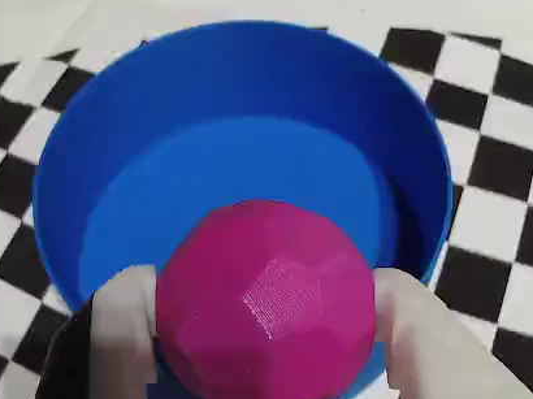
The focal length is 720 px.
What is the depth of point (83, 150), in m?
0.189
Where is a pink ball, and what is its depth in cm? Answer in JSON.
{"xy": [267, 291], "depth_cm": 10.9}
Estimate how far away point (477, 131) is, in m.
0.221
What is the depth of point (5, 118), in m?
0.227
